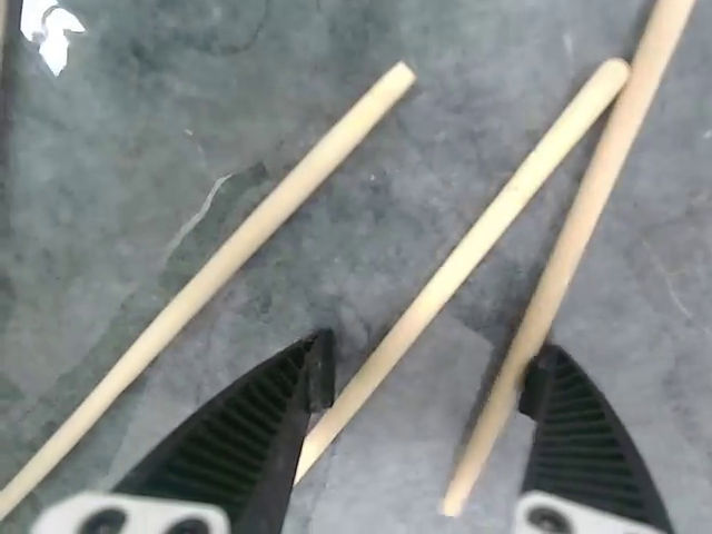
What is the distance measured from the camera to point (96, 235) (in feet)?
0.344

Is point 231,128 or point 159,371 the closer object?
point 231,128

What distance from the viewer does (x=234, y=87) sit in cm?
9.2

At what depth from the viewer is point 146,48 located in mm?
90

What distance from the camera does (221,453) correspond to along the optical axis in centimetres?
8.7

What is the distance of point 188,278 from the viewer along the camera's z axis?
109 millimetres

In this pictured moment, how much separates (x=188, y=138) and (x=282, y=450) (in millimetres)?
61

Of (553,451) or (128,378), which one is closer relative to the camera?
(553,451)

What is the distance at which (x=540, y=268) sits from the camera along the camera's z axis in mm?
108

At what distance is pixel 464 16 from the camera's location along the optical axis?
0.288 ft

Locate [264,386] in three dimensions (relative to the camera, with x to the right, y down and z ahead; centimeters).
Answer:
(-2.0, 2.4, 10.0)

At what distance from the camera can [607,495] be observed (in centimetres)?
7.8

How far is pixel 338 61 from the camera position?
9.1 centimetres

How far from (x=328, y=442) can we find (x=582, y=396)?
61 mm

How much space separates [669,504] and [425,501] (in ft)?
0.224

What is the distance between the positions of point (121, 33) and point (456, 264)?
0.246 ft

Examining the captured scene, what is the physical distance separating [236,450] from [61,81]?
0.242 feet

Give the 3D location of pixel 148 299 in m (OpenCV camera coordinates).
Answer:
(-0.048, 0.007, 0.111)

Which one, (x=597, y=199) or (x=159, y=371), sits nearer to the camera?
(x=597, y=199)

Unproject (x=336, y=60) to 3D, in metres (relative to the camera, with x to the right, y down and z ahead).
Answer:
(-0.005, -0.037, 0.091)

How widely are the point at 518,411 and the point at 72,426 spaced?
0.350 feet
